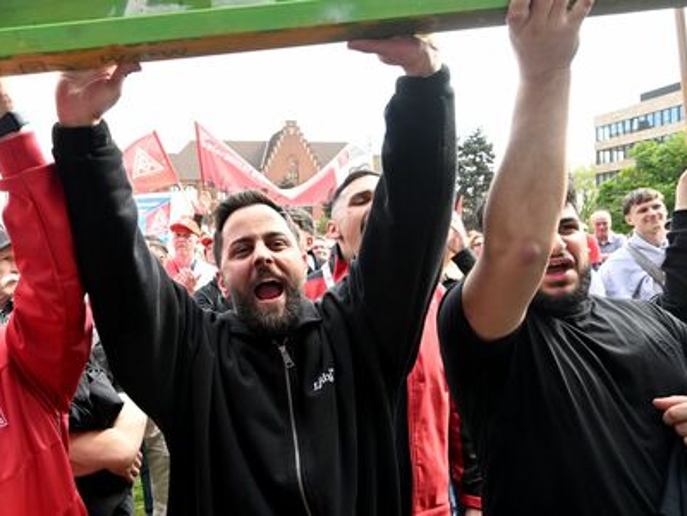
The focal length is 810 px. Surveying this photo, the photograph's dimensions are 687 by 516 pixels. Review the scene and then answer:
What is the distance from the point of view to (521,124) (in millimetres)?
1844

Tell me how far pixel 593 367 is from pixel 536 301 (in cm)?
23

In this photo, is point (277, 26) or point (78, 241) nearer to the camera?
point (277, 26)

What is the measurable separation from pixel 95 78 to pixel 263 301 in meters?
0.80

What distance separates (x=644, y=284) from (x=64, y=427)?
13.5 ft

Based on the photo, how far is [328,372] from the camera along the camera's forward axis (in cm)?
217

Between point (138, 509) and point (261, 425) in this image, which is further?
point (138, 509)

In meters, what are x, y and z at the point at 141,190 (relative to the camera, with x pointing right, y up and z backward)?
(-3.10, 1.04, -12.41)

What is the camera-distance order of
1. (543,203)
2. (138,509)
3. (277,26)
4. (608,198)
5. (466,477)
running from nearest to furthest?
(277,26), (543,203), (466,477), (138,509), (608,198)

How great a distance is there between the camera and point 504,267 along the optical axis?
6.26 ft

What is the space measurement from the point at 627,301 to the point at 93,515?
2065 millimetres

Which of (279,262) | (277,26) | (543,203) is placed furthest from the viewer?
(279,262)

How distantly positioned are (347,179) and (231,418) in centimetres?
230

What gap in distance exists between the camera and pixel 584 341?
2.26 metres

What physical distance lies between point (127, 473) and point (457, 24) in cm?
202

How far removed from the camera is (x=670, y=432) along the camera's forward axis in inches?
83.9

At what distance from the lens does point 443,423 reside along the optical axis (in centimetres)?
315

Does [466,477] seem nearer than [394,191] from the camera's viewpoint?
No

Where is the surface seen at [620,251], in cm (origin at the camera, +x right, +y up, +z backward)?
(199, 4, -591)

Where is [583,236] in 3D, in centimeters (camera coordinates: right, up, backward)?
(79, 7, -271)

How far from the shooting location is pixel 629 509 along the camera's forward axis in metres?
2.03

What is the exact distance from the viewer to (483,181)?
65217 mm

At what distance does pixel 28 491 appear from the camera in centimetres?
208
